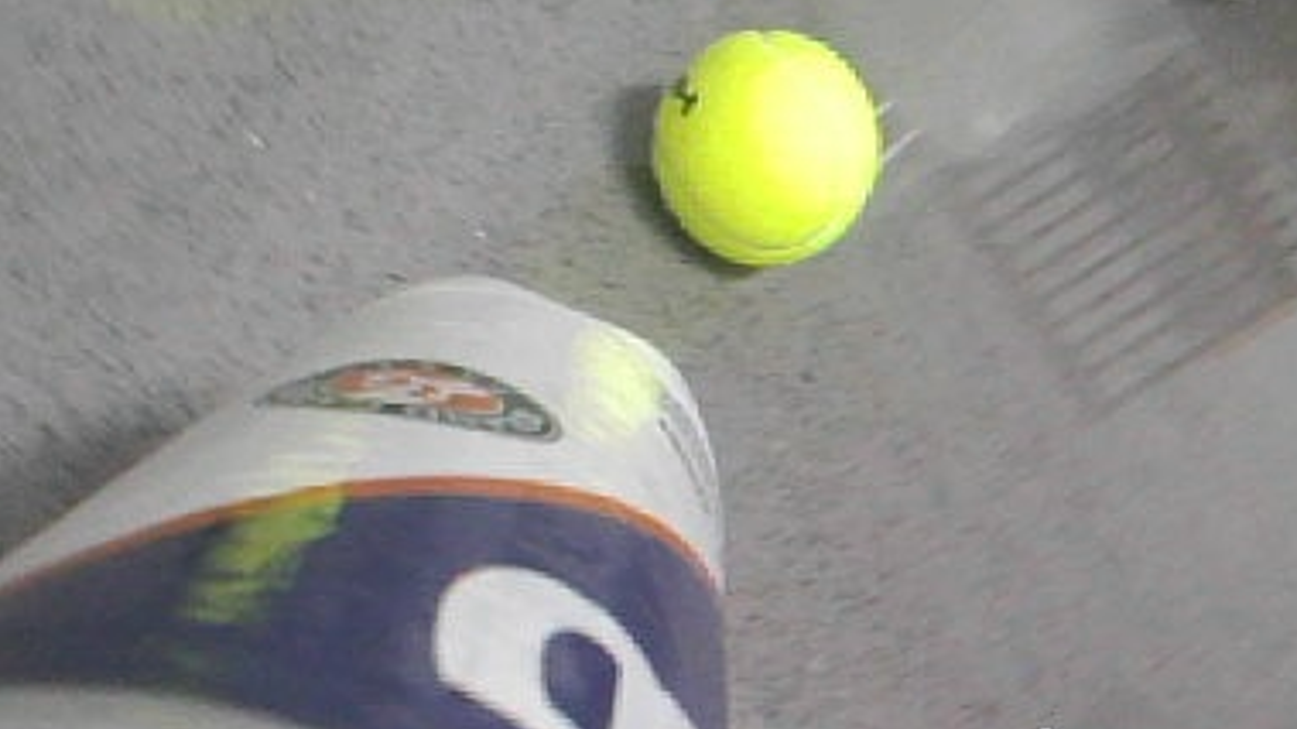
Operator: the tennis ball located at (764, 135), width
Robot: about 6.2 cm
